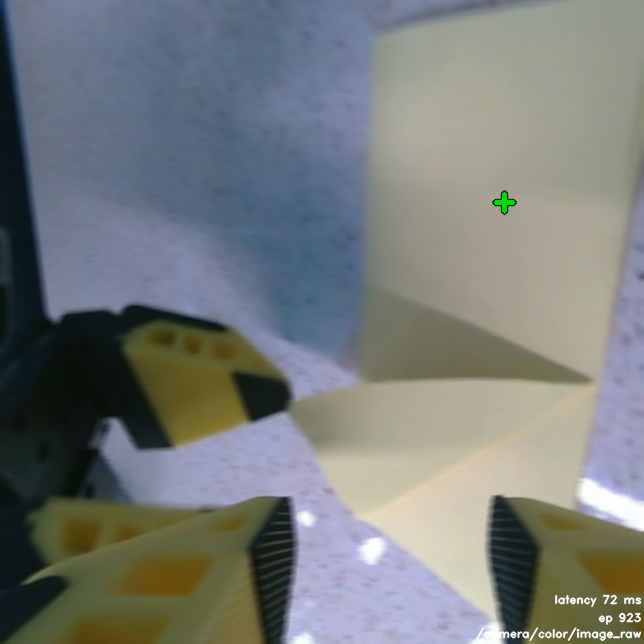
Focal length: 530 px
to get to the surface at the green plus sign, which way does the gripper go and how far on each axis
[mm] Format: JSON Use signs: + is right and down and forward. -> {"right_mm": 33, "down_mm": -37, "forward_mm": 85}
